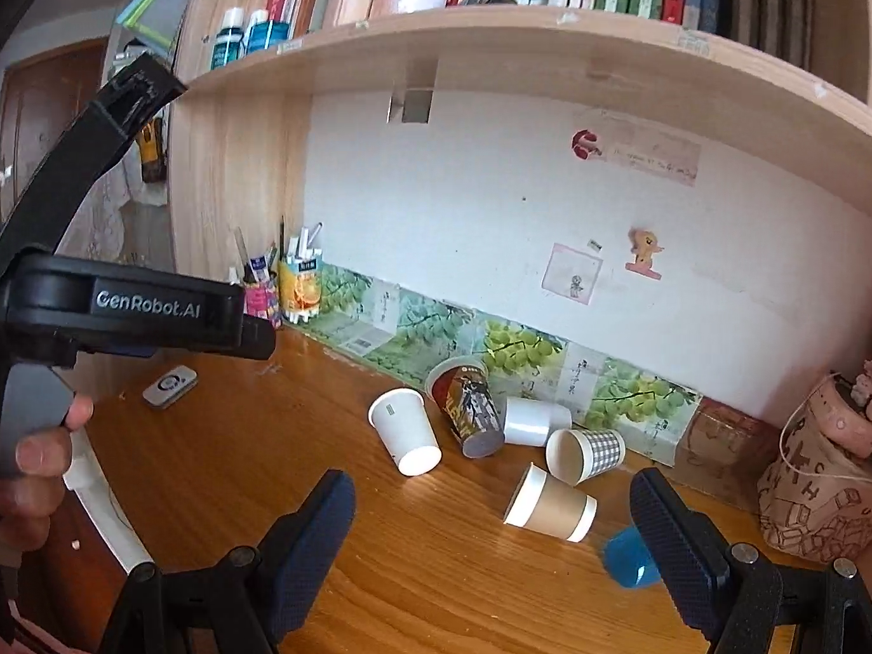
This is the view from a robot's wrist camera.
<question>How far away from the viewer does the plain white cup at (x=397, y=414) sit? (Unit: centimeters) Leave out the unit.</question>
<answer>44.1</answer>
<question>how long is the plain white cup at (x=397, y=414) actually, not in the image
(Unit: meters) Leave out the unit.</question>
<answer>0.105</answer>
